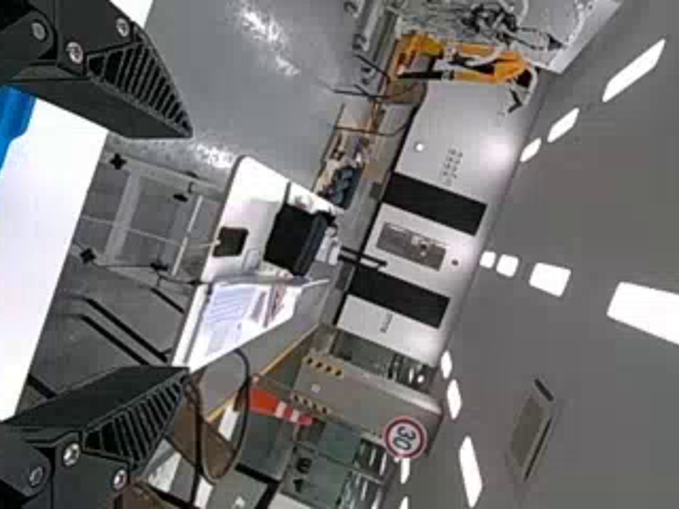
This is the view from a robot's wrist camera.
pixel (64, 211) range from camera: 0.54 metres
pixel (162, 198) depth beyond pixel (119, 181): 0.33 metres
farther object (pixel (128, 287) | pixel (225, 321)): pixel (128, 287)
viewer distance to pixel (105, 211): 1.80 metres
